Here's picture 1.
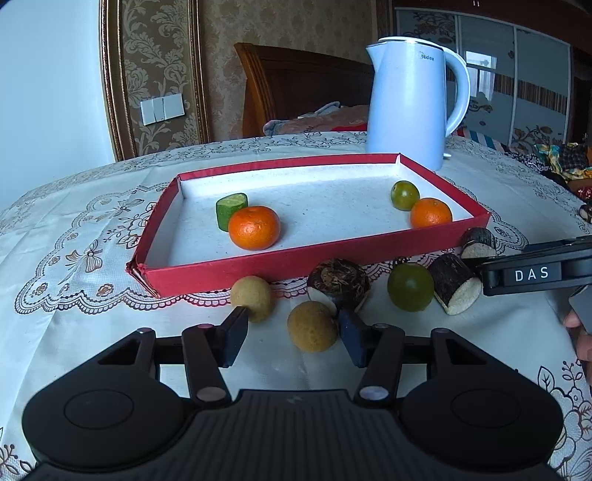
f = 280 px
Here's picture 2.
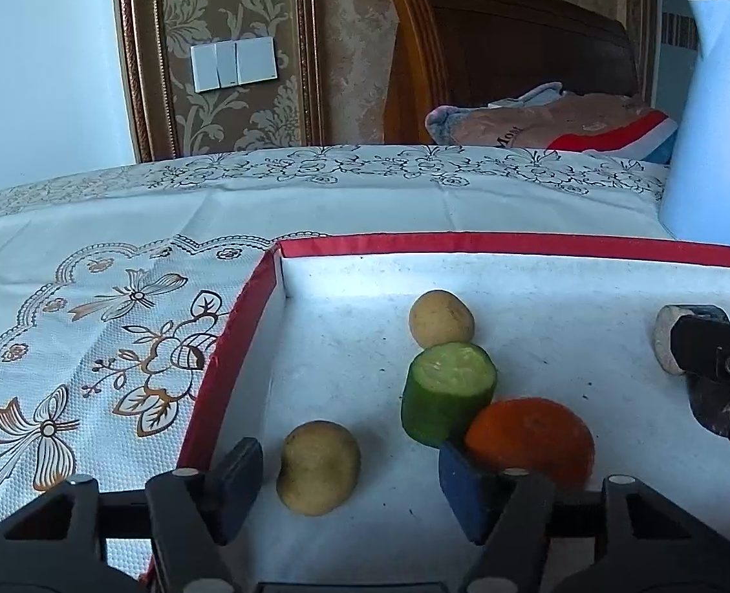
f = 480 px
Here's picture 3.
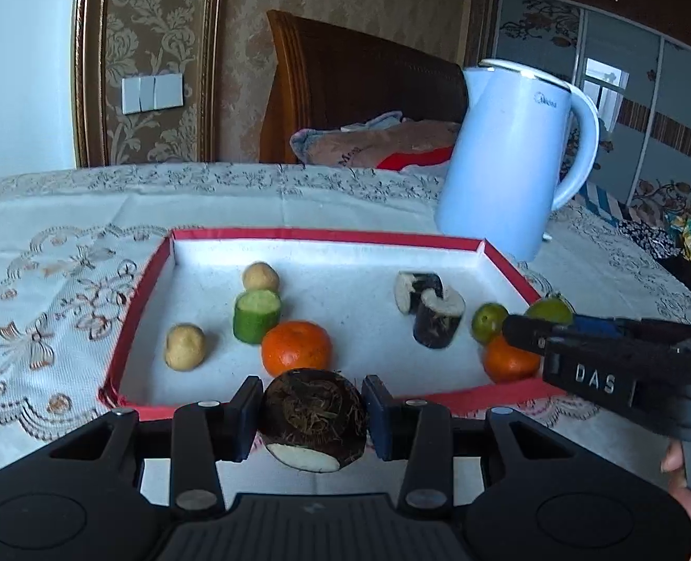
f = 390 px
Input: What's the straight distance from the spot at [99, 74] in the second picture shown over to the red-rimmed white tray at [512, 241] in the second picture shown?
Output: 75.9 cm
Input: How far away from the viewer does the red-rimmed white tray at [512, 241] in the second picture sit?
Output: 25.6 cm
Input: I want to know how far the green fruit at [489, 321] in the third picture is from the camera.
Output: 28.7 cm
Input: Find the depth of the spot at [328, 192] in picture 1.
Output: 33.4 cm
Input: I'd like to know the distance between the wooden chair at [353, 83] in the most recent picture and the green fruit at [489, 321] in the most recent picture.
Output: 133.0 cm
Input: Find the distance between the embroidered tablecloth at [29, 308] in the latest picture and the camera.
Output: 25.0 cm
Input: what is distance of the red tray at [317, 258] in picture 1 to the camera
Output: 19.8 cm
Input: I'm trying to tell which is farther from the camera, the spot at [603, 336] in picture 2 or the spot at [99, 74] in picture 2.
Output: the spot at [99, 74] in picture 2
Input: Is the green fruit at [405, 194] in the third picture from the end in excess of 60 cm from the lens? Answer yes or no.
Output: no
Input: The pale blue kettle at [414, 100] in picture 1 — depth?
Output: 37.5 cm
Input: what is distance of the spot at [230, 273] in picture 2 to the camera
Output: 29.6 cm
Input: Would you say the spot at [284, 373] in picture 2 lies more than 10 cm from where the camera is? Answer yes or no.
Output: yes
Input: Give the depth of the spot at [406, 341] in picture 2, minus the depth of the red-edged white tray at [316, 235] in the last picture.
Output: -12.6 cm
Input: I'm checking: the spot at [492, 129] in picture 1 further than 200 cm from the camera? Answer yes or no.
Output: yes
